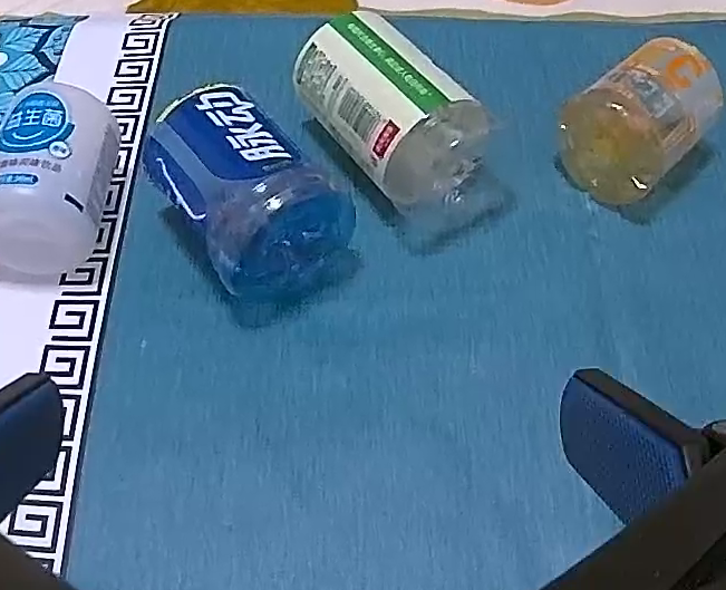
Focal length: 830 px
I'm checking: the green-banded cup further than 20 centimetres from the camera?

yep

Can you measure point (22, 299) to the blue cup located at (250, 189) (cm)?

12.8

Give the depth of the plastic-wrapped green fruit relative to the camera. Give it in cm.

no plastic-wrapped green fruit in view

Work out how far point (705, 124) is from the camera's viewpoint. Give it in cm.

39.6

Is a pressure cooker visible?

nope

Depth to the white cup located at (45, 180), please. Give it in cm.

33.7

